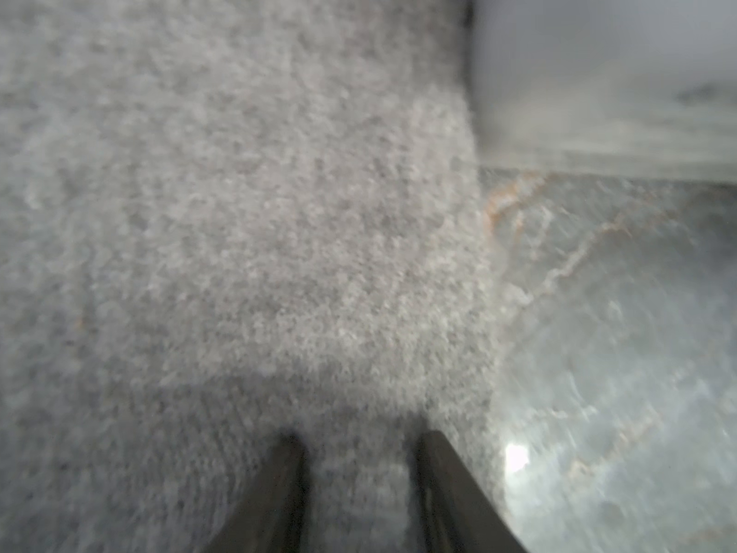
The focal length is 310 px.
Question: Give me the range from the camera to point (219, 203).
Answer: 87 millimeters.

Question: Give me the range from the camera to point (169, 96).
Answer: 86 millimeters.

Question: Give me the range from the camera to point (417, 392).
Answer: 105 millimeters.

Question: Give me the range from the camera to point (557, 388).
Answer: 131 millimeters.

Question: Give me the range from the camera to point (699, 494).
Answer: 140 millimeters.

Question: Give me the range from the camera to point (465, 523).
Answer: 64 millimeters.

